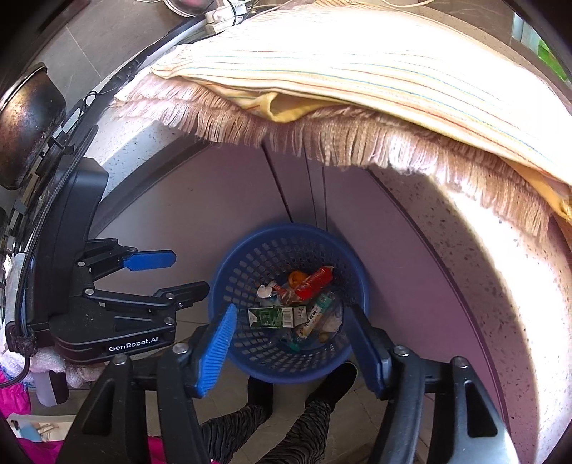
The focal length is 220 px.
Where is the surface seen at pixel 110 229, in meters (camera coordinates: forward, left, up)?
(0.209, 0.221, 0.023)

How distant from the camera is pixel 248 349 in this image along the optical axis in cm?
36.2

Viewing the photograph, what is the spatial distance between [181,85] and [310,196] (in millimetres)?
256

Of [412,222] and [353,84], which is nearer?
[353,84]

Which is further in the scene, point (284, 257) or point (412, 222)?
point (284, 257)

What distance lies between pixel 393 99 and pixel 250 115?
9.4cm

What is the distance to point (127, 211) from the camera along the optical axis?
8.00 inches

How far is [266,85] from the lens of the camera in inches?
4.19

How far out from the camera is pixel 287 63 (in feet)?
0.344

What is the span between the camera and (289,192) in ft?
1.043

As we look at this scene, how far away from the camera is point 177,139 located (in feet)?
0.549

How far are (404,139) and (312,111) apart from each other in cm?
5.4

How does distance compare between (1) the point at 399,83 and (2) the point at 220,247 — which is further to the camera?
(2) the point at 220,247

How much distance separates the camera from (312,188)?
32.6cm

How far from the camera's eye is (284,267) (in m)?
0.444

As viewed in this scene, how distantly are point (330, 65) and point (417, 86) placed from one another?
0.051 m

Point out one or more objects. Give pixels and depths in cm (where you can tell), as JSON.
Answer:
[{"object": "black pot", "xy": [25, 117]}, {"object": "fringed striped cloth", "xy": [358, 70], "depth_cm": 8.6}]

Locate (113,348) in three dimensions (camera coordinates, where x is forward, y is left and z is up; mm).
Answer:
(65, 75, -43)
